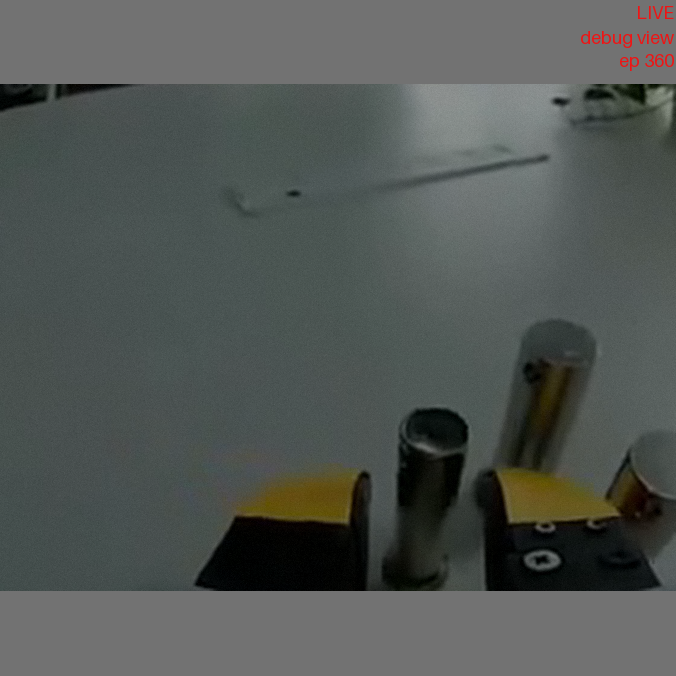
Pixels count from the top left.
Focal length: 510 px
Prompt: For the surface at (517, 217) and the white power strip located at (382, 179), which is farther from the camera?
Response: Farther: the white power strip located at (382, 179)

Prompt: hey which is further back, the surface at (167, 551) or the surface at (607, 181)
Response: The more distant is the surface at (607, 181).

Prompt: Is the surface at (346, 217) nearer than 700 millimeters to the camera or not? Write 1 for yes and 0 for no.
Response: 1

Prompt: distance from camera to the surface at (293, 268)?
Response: Roughly 271 millimeters from the viewpoint.

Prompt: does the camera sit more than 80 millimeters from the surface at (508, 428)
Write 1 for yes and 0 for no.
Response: 1

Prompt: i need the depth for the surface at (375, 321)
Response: Looks like 233 millimeters.

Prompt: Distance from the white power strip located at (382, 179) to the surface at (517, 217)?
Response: I'd say 111 millimeters.

